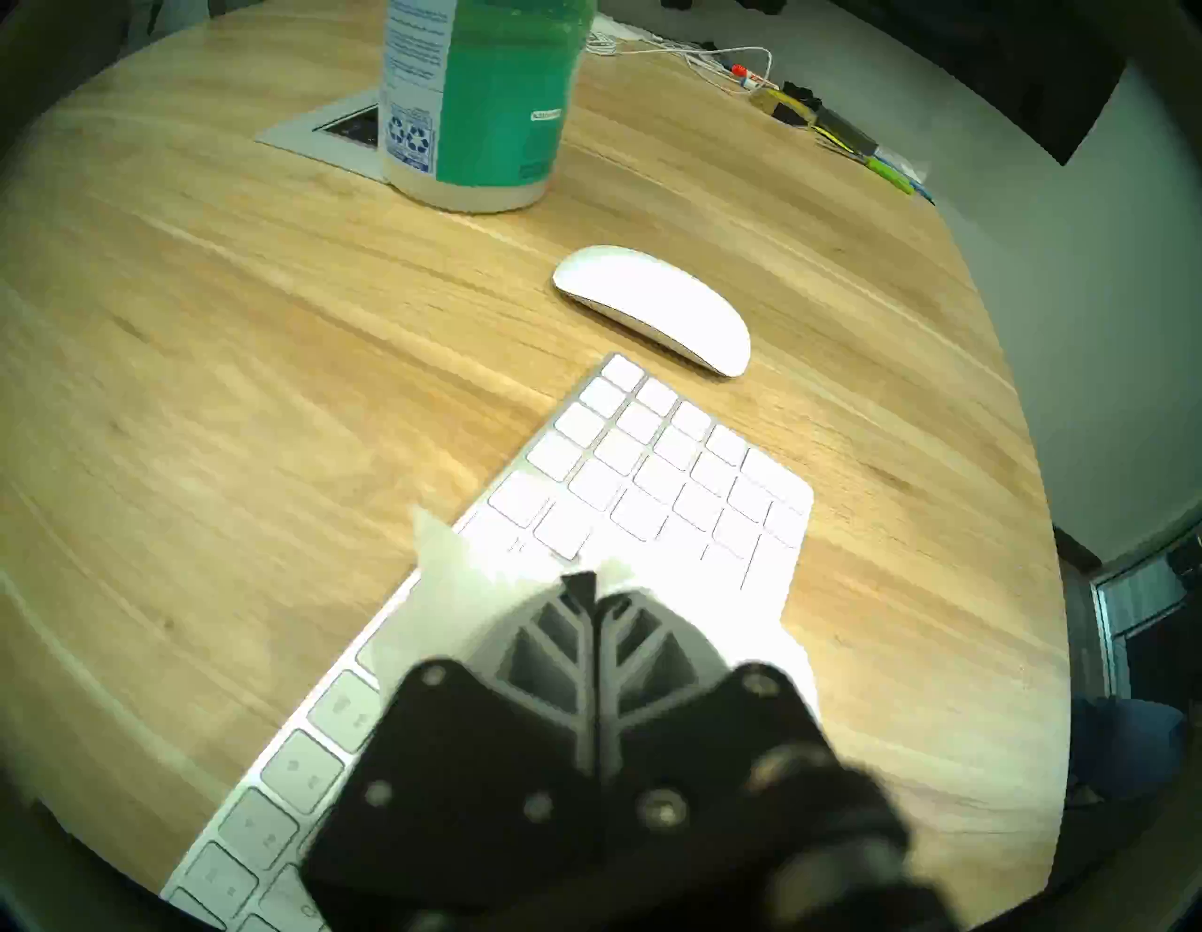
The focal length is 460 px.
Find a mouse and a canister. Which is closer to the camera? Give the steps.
Mouse: at (648, 305), depth ~ 22.4 cm
Canister: at (480, 105), depth ~ 20.1 cm
Depths: 20.1 < 22.4
Answer: canister
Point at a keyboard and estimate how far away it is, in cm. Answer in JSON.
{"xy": [656, 481], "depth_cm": 17.9}
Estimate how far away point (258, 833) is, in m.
0.086
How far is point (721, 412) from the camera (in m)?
0.222
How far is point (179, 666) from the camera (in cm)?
10.5
